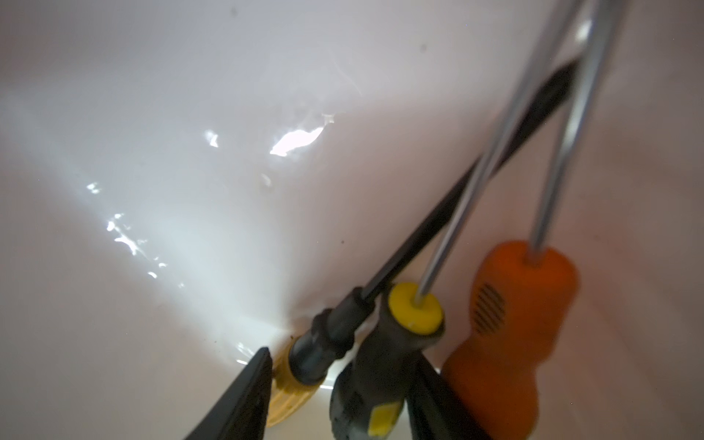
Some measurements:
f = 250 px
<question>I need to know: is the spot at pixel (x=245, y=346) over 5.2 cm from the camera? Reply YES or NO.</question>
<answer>YES</answer>
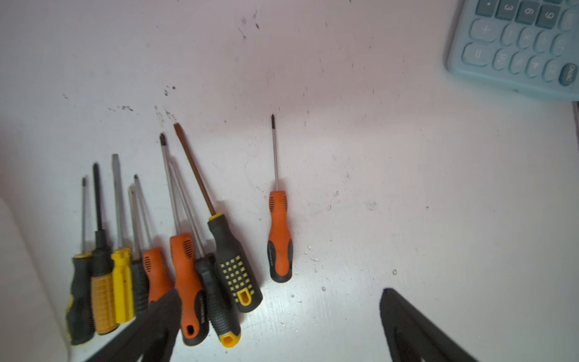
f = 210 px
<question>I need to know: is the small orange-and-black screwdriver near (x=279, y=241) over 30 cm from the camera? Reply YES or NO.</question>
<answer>NO</answer>
